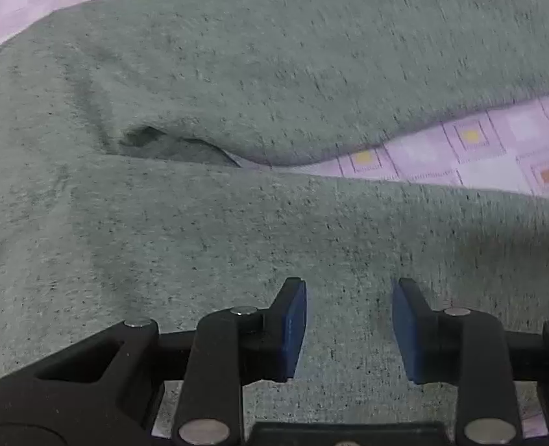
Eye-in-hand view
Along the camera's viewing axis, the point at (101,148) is 33.5 centimetres out.
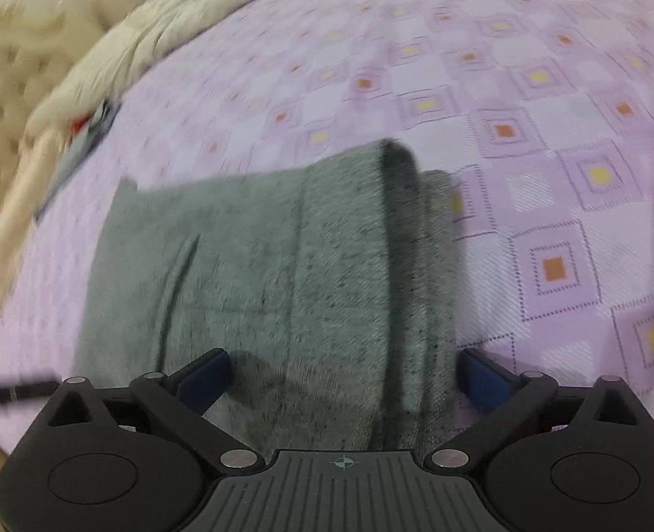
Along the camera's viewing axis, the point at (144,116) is 53.3 centimetres out.
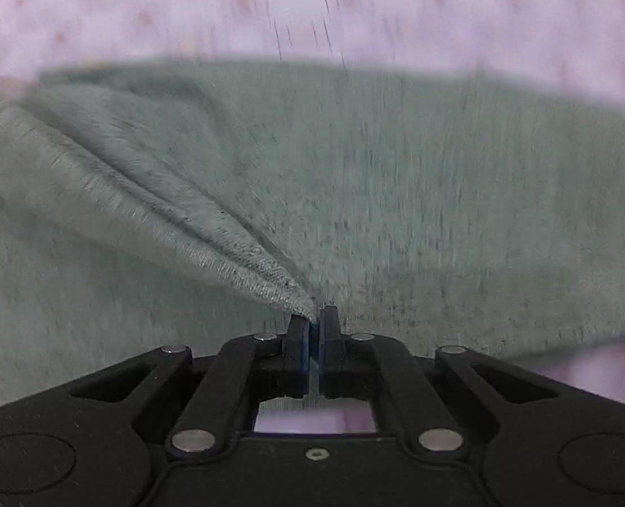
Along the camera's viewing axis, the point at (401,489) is 5.2 centimetres out.
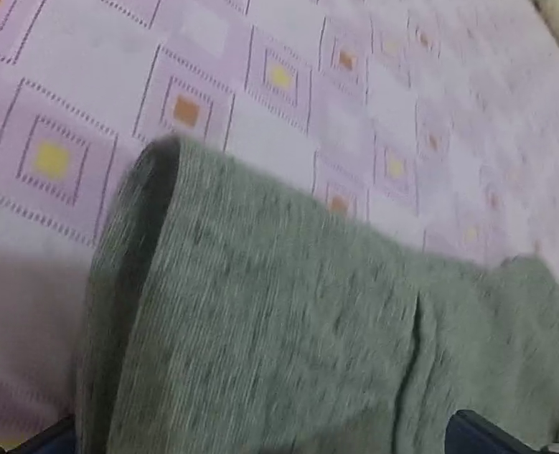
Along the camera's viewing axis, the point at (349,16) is 30.6 centimetres out.
